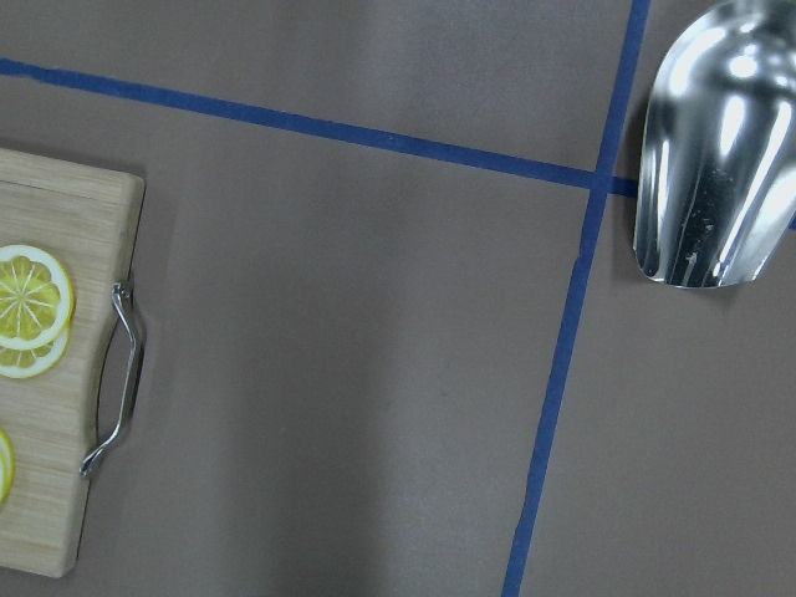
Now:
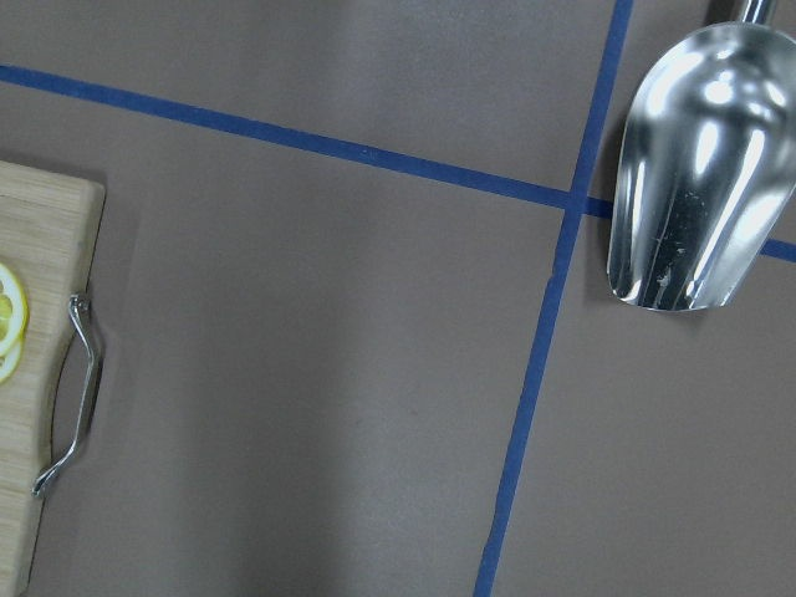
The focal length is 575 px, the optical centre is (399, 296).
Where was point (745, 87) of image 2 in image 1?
[771, 60]
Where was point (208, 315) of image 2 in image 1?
[243, 301]
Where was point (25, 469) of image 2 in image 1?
[73, 450]
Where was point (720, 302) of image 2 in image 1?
[751, 277]
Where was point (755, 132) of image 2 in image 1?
[782, 105]
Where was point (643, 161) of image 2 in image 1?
[668, 139]
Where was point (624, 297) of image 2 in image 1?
[652, 276]
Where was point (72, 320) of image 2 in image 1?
[115, 307]
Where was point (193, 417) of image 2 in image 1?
[230, 399]
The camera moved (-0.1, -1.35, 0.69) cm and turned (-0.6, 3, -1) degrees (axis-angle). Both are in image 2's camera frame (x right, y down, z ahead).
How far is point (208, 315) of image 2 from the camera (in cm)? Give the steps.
Match in image 1: (243, 301)
Lens distortion: small
Without the rotation = (243, 301) rotated by (0.6, -3, 1) degrees = (210, 292)
Disparity in y = 292 - 315 = -23 px
Pixels from centre = 292 - 296 = -4 px
Depth = (focal length * move down - pixels from centre * move ahead) / disparity = (575 * (-1.35) - (-4) * 0.69) / (-23) = (-776.25 - (-2.76)) / (-23) = -773.49 / (-23) = 33.6 cm
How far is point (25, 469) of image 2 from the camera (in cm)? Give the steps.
Match in image 1: (73, 450)
Lens distortion: small
Without the rotation = (73, 450) rotated by (0.6, -3, 1) degrees = (30, 442)
Disparity in y = 442 - 469 = -27 px
Pixels from centre = 442 - 296 = 146 px
Depth = (focal length * move down - pixels from centre * move ahead) / disparity = (575 * (-1.35) - 146 * 0.69) / (-27) = (-776.25 - 100.74) / (-27) = -876.99 / (-27) = 32.5 cm
